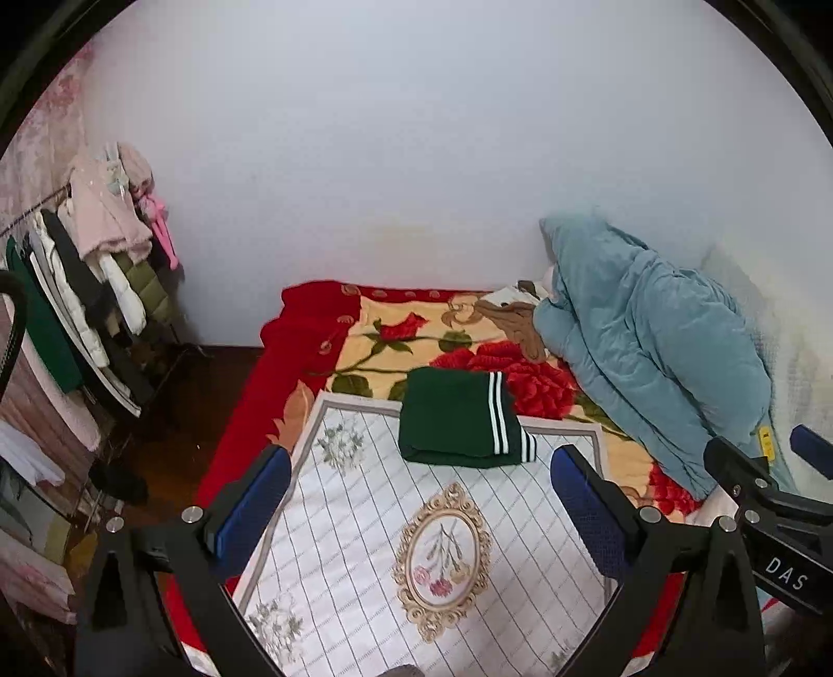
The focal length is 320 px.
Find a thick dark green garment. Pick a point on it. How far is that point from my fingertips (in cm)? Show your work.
Where the fingertips would meet: at (415, 434), depth ~ 13.1 cm
Thick dark green garment: at (458, 417), depth ~ 76.0 cm
Forward = object depth - fingertip depth = 76.0 - 13.1 = 62.9 cm
Right of the fingertips ~ 10.3 cm
Down from the fingertips ~ 12.4 cm
Total distance = sqrt(forward**2 + right**2 + down**2) = sqrt(62.9**2 + 10.3**2 + 12.4**2) = 64.9 cm
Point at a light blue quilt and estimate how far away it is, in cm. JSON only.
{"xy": [652, 337], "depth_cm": 68.2}
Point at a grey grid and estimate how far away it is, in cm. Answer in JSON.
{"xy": [337, 534], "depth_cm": 56.3}
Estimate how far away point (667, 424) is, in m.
0.62
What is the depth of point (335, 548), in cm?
53.9
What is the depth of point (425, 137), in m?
0.84
